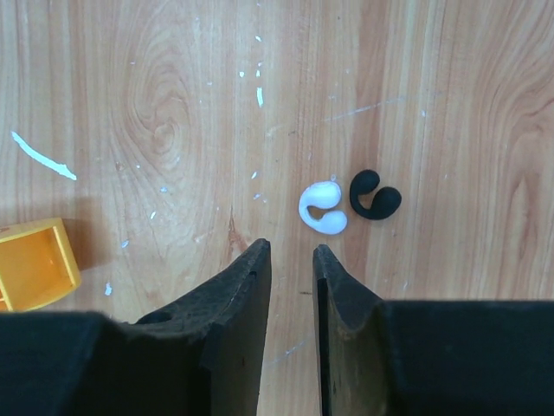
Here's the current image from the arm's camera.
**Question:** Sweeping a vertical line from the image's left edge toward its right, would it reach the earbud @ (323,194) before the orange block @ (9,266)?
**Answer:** no

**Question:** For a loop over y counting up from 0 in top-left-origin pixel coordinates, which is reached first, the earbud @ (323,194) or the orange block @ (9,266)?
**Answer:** the earbud

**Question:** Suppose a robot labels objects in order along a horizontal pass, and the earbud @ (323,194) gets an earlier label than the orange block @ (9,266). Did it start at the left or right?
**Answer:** right

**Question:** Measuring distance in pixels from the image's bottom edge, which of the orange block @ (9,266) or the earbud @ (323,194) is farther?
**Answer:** the earbud

